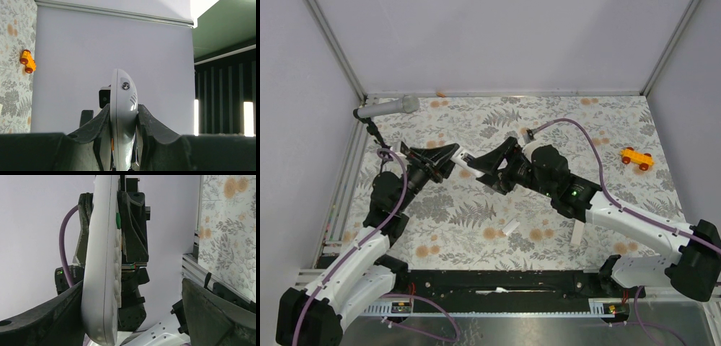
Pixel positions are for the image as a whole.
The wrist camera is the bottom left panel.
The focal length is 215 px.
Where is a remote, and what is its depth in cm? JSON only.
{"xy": [103, 260], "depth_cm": 11.9}
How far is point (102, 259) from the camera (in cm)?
12.0
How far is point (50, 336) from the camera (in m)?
0.082
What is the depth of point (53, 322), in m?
0.085
